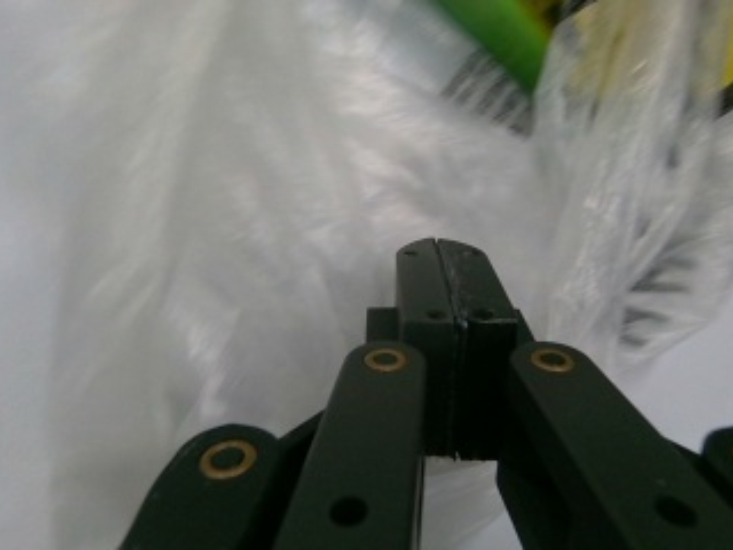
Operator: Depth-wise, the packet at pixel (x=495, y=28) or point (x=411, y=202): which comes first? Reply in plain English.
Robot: Of the packet at pixel (x=495, y=28) and point (x=411, y=202), the camera is closer to point (x=411, y=202).
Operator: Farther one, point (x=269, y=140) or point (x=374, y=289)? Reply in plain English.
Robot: Of point (x=269, y=140) and point (x=374, y=289), the one sitting further away is point (x=269, y=140).
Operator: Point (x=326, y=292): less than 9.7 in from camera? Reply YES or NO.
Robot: YES
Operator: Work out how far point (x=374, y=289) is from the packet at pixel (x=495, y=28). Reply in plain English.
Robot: The real-world distance between point (x=374, y=289) and the packet at pixel (x=495, y=28) is approximately 3.8 in.
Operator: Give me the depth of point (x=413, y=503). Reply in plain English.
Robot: The photo places point (x=413, y=503) at a depth of 2.0 in.
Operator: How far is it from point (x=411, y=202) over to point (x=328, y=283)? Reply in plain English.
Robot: A straight line from point (x=411, y=202) to point (x=328, y=283) would be 1.2 in long.
